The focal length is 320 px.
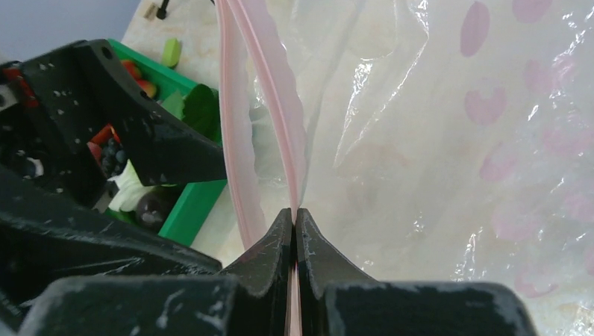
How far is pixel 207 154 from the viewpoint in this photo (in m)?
0.218

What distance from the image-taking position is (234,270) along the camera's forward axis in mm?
79

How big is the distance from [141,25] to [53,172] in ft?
1.877

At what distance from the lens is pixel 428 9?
1.147 feet

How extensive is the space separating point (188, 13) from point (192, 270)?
0.556 m

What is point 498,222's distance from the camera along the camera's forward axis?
26.4 centimetres

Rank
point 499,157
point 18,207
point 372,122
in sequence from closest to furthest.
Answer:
point 18,207
point 499,157
point 372,122

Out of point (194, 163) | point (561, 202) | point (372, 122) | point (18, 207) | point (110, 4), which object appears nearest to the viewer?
point (18, 207)

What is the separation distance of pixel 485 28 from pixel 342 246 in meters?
0.259

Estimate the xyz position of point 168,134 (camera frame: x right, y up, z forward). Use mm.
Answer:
(-83, 21, 210)

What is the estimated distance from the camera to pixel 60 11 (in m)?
0.620

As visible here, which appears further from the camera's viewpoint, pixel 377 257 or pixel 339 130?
pixel 339 130

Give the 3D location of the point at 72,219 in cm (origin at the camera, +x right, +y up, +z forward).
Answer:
(-8.7, -2.0, 12.6)

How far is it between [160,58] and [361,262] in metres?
0.495

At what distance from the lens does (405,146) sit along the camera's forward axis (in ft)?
1.051

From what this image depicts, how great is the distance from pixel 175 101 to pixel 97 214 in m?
0.238

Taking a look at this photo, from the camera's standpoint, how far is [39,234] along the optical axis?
0.120 meters

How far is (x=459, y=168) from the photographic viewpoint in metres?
0.291

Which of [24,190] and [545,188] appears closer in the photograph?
[24,190]

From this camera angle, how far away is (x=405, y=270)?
0.289 m

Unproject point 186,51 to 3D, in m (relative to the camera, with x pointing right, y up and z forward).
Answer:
(-0.186, 0.196, 0.545)

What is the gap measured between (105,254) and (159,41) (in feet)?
1.846

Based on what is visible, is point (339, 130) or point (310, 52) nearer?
point (339, 130)
